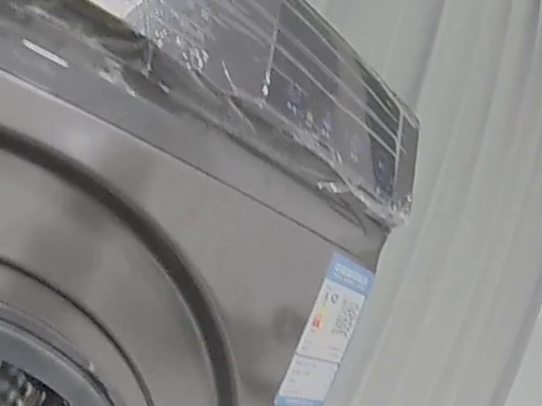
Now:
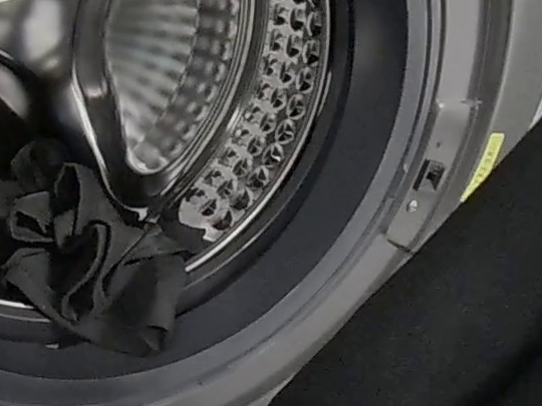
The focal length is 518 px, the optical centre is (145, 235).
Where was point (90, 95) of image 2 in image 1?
out of view
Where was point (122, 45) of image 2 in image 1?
out of view
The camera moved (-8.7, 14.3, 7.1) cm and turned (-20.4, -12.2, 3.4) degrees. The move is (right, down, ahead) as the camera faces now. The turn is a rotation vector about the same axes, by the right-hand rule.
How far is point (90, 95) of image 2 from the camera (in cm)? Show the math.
Match in image 1: out of view, so can't triangulate
Depth ~ 49.4 cm
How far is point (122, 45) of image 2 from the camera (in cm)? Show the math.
Match in image 1: out of view, so can't triangulate
Depth ~ 49.0 cm
